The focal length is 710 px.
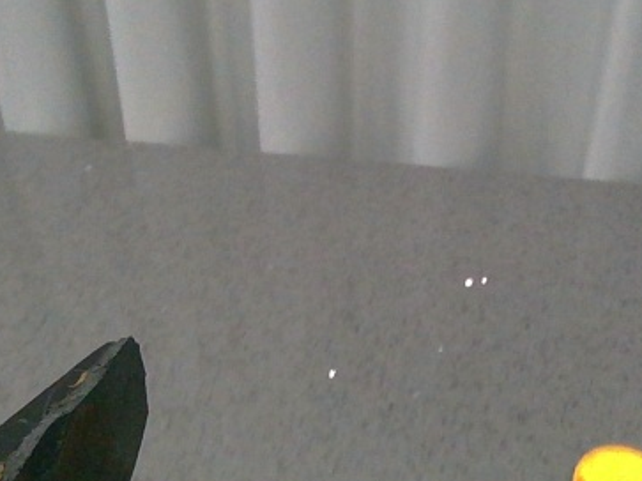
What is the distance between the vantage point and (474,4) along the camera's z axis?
0.59 meters

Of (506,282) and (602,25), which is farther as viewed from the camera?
(602,25)

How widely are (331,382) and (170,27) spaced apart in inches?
16.31

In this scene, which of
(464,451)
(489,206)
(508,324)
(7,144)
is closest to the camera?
(464,451)

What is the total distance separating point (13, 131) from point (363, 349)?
0.51 metres

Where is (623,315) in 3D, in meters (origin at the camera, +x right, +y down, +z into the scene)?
(0.202, 0.050, 0.463)

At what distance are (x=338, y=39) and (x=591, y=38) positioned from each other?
224 millimetres

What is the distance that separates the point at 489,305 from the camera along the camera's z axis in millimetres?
480

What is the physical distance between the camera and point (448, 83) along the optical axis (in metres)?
0.63

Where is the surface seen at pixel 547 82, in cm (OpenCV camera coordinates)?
(20.2, -14.1, 61.4)

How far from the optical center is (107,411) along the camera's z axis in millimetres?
88

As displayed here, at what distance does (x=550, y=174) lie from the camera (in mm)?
655

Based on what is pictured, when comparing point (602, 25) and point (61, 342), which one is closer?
point (61, 342)

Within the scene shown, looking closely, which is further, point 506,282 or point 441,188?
point 441,188

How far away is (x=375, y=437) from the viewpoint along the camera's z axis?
15.16 inches

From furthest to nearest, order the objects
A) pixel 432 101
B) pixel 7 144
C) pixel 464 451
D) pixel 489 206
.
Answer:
pixel 7 144
pixel 432 101
pixel 489 206
pixel 464 451

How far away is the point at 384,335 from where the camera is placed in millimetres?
458

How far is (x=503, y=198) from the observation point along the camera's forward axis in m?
0.60

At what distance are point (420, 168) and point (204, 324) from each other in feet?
0.91

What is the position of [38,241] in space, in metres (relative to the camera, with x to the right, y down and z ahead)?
(-0.225, 0.000, 0.574)

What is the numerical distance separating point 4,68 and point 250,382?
0.49m

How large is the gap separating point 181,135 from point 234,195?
148mm

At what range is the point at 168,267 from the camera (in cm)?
53.4
